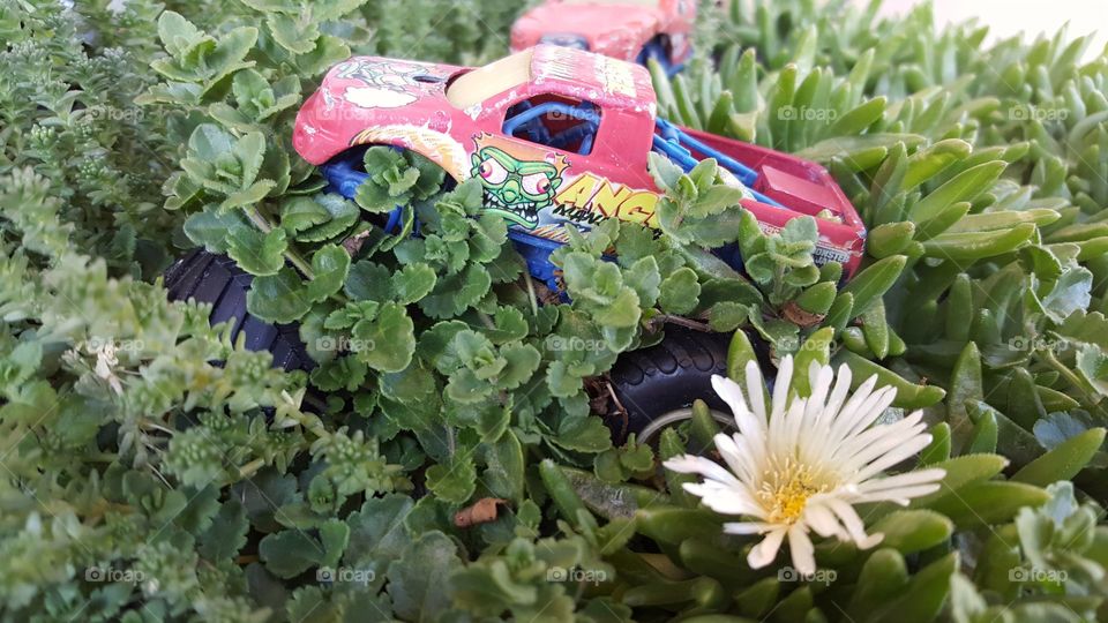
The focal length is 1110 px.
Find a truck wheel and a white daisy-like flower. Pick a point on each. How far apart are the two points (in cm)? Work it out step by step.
Truck wheel: pixel (232, 306), depth ≈ 15.4 cm
White daisy-like flower: pixel (808, 460), depth ≈ 13.5 cm
Gap in the image plane ≈ 7.8 cm
Depth gap = 15.4 − 13.5 = 1.9 cm
Total distance = √(gap in the image plane² + depth gap²) = √(7.8² + 1.9²) = 8.0 cm
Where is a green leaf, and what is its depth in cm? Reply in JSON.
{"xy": [957, 190], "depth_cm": 16.9}
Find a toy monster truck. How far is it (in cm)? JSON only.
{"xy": [536, 184], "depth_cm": 15.5}
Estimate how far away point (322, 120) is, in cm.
15.3
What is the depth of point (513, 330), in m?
0.152
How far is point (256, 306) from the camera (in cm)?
14.8
